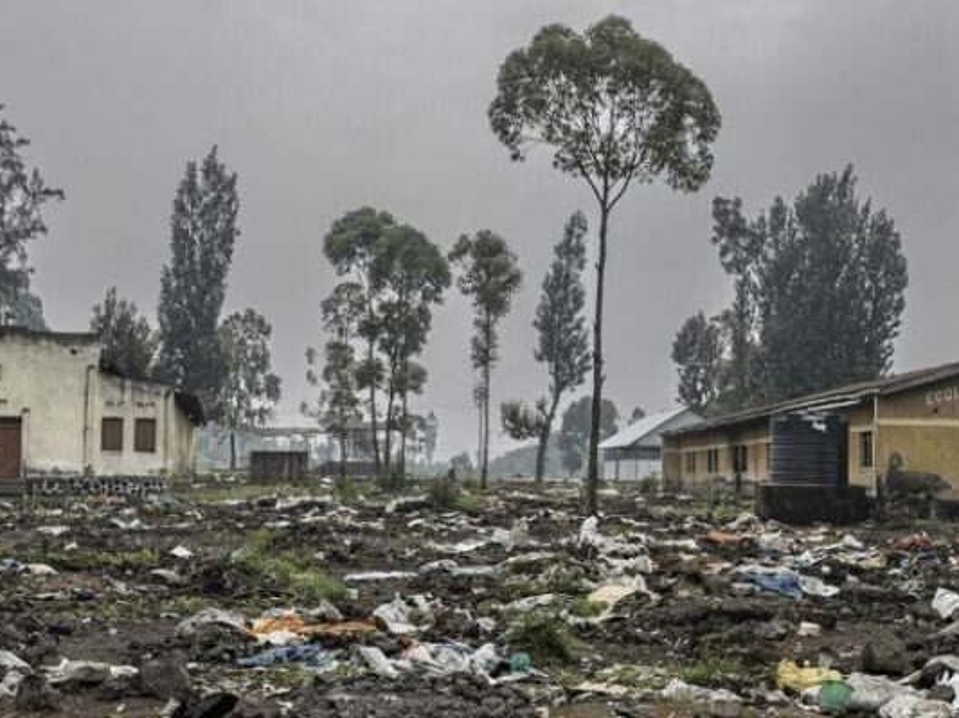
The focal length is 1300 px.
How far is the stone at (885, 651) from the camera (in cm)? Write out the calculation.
Endpoints: (859, 654), (912, 654)
Physical span ≈ 37.3 cm
Span in pixels = 912 - 859 = 53 px
Depth = focal length · physical span / span in pixels = 1300 · 37.3 / 53 = 914.9 cm
